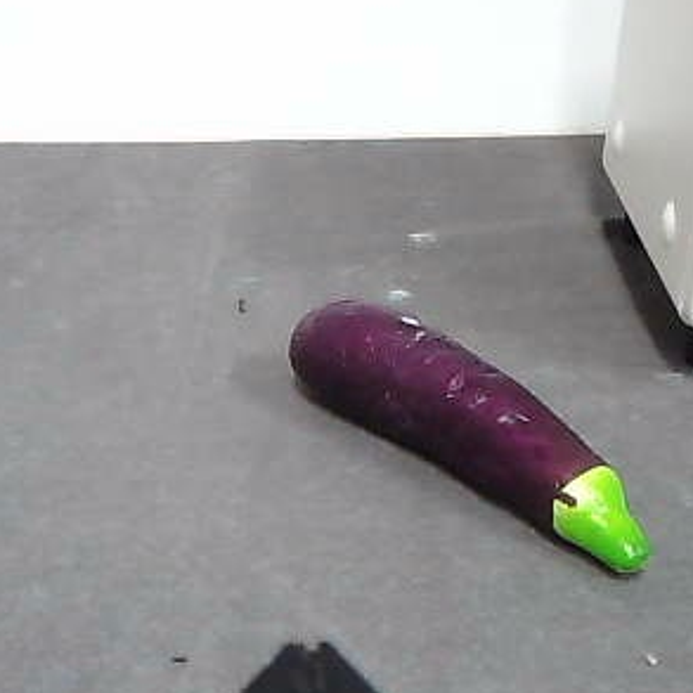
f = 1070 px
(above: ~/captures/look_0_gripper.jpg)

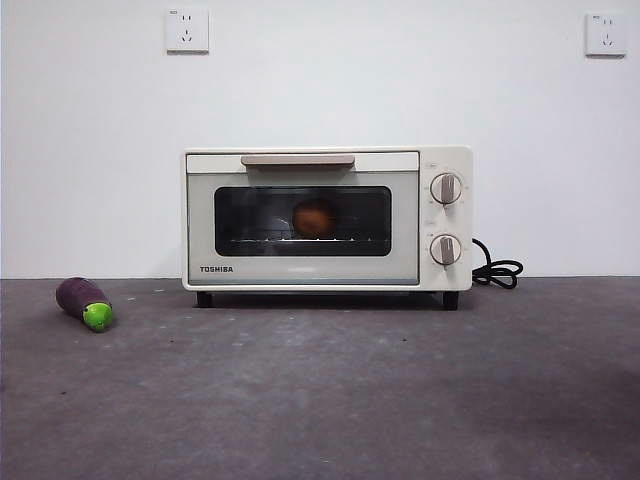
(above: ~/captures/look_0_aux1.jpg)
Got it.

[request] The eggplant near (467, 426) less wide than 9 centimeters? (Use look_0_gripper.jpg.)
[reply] Yes
